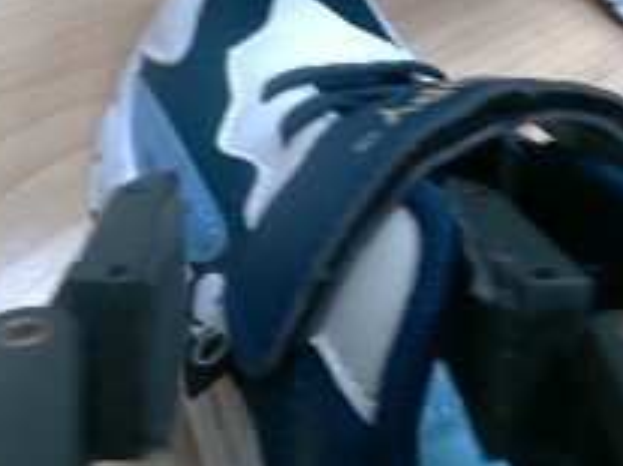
Input: What is the depth value of the spot at pixel x=486, y=425? Say it as you would aloud.
Output: eight centimetres
Input: Tell me how far it is between the spot at pixel x=486, y=425 and the spot at pixel x=31, y=205. Say it as you would aloud.
Output: thirteen centimetres
Input: Depth-wise, the spot at pixel x=115, y=422 or the spot at pixel x=31, y=205: which comes first?
Output: the spot at pixel x=115, y=422
Input: Say how far the spot at pixel x=296, y=275 is from the spot at pixel x=55, y=320. Say it as you would aloud.
Output: three centimetres
Input: depth from camera for the spot at pixel x=296, y=275
Say it as you would aloud.
Output: eight centimetres
